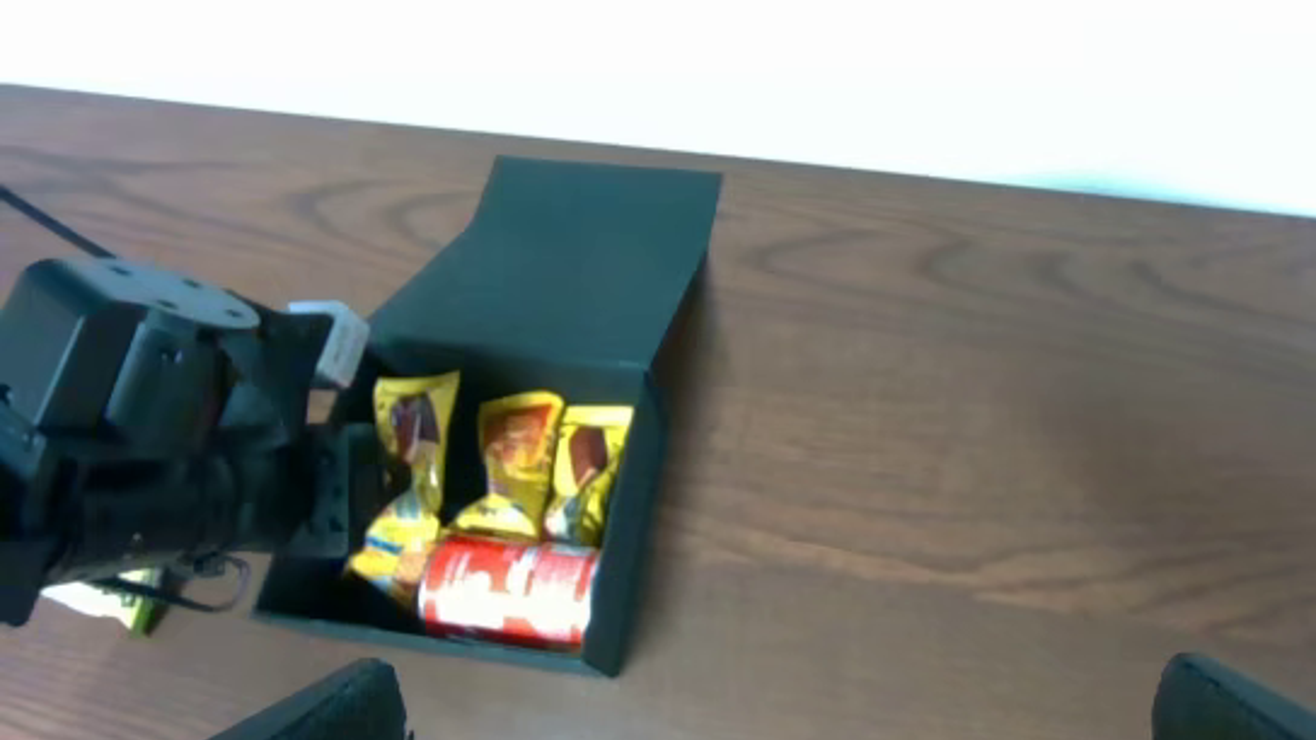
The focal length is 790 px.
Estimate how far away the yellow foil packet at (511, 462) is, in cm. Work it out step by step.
Physical size ~ 4.6 cm
Opposite edges: (481, 456), (550, 471)
Size in the image = sqrt((550 - 481)**2 + (471 - 456)**2) = 71 px
Depth = focal length * physical size / size in the image = 790 * 4.6 / 71 = 51.2 cm
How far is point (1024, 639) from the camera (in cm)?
49.5
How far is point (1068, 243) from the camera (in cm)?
62.3
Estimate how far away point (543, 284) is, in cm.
57.4
